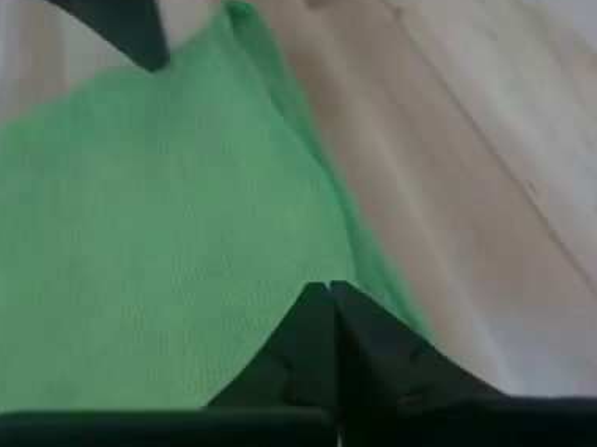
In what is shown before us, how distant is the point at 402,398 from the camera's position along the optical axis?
0.06 meters

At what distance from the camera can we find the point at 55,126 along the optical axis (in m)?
0.23

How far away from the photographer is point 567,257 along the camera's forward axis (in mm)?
161

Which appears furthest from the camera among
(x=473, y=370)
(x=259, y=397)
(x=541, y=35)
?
(x=541, y=35)

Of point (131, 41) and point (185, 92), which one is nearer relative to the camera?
point (131, 41)

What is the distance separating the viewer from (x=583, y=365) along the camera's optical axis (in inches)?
5.76

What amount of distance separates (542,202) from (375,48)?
0.314ft

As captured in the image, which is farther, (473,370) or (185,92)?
(185,92)

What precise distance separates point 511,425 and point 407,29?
209 millimetres

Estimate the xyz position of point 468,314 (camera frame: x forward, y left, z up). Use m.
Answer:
(0.159, -0.052, -0.028)

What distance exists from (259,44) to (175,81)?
4.2cm

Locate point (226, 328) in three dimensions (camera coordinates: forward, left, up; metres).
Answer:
(0.168, 0.024, -0.034)

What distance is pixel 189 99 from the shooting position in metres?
0.22

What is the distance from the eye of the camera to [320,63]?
0.22m

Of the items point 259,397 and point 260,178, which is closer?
point 259,397

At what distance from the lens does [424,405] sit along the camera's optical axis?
0.194 feet

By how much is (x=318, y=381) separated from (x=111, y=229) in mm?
153

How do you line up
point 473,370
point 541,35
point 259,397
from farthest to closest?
point 541,35 → point 473,370 → point 259,397

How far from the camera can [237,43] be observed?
0.765 feet

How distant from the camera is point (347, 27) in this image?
0.749ft

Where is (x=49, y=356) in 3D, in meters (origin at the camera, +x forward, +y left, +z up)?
(0.177, 0.089, -0.047)
